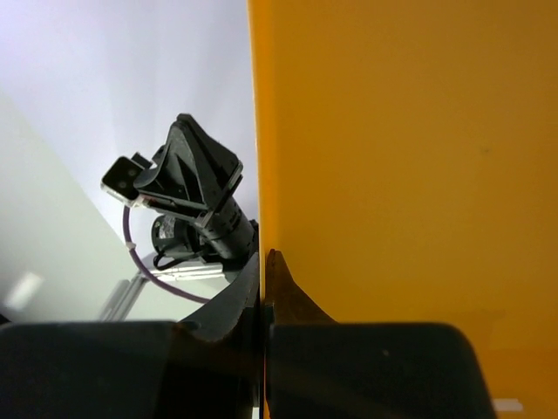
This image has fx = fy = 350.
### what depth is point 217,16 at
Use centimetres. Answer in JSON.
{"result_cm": 56.7}

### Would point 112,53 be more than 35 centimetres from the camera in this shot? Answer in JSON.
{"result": true}

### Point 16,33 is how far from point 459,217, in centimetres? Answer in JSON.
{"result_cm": 88.8}

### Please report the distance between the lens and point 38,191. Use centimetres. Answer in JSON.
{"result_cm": 103.5}

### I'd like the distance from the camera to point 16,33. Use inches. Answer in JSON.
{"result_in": 27.0}

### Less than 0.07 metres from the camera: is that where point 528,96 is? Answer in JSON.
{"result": false}

